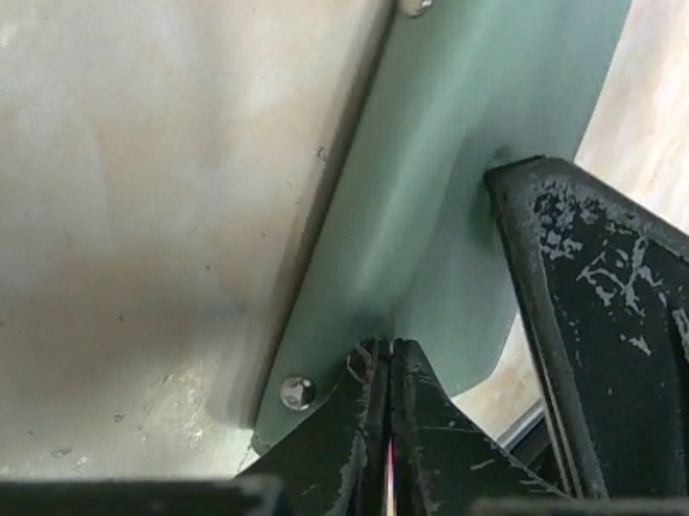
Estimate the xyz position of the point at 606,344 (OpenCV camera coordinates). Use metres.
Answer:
(0.045, 0.015, 0.123)

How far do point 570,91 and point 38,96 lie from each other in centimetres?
11.2

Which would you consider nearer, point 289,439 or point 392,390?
point 289,439

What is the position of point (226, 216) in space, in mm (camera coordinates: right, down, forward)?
(-18, -7, 117)

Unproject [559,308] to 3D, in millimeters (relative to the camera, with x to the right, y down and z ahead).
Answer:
(37, 9, 124)

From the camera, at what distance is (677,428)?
4.82 inches

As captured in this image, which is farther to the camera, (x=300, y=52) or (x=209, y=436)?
(x=209, y=436)

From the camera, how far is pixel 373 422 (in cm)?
9.9

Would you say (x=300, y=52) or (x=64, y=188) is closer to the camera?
(x=64, y=188)

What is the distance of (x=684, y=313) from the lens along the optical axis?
0.397ft

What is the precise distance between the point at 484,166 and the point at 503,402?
0.155m

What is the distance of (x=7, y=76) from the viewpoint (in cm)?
8.1

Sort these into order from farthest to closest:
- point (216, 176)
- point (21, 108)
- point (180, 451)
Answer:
point (180, 451)
point (216, 176)
point (21, 108)

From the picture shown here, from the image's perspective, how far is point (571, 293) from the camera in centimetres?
12.4

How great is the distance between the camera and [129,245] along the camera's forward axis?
10.5 centimetres

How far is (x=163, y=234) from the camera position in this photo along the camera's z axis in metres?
0.108

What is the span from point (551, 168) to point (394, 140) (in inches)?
1.10

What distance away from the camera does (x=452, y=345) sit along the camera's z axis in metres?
0.168

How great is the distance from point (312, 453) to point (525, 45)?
0.286 ft

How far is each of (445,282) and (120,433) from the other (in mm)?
69

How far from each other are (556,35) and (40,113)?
3.88 inches

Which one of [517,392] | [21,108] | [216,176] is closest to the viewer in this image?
[21,108]

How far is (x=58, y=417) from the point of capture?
0.109 m
